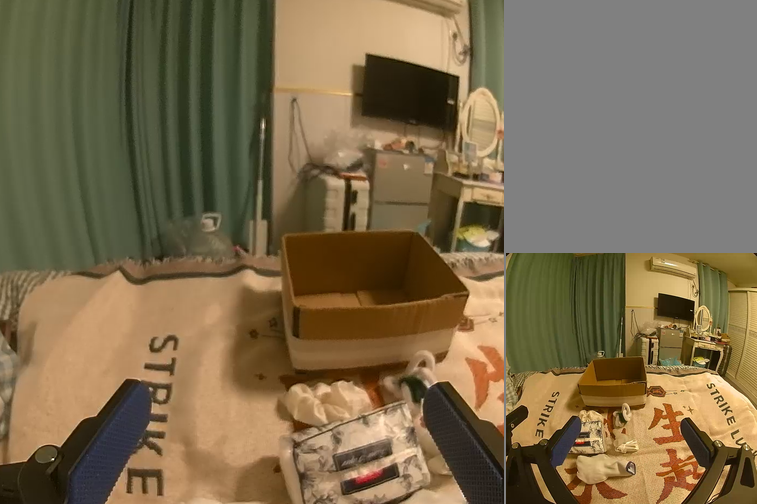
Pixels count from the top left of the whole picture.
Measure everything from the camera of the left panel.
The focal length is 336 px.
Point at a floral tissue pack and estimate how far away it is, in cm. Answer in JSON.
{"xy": [355, 462], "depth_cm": 23.6}
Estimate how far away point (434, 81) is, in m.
1.751
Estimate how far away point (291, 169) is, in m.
2.033
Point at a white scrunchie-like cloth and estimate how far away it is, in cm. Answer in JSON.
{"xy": [323, 399], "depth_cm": 33.8}
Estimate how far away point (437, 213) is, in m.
2.056
